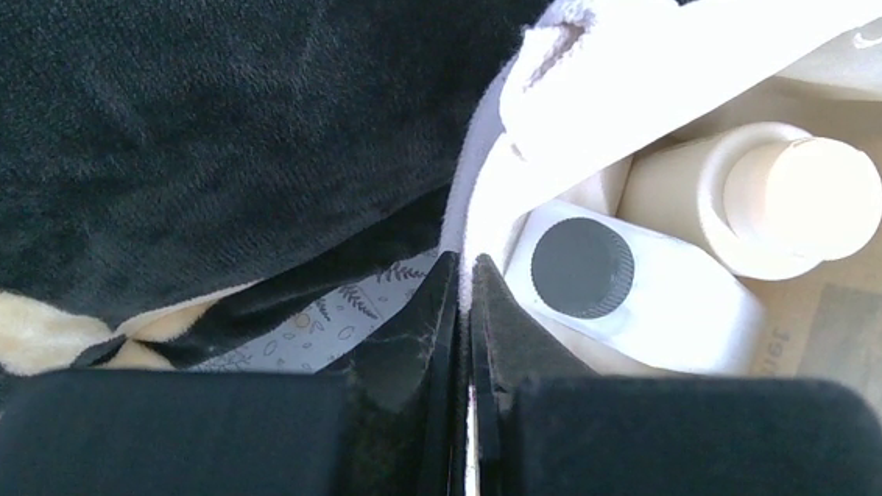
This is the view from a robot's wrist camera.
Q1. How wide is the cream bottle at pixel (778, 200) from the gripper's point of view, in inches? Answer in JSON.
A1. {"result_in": 2.5}

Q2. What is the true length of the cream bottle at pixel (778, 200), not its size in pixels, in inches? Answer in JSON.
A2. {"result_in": 4.1}

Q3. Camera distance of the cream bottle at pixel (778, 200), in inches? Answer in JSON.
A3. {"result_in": 8.8}

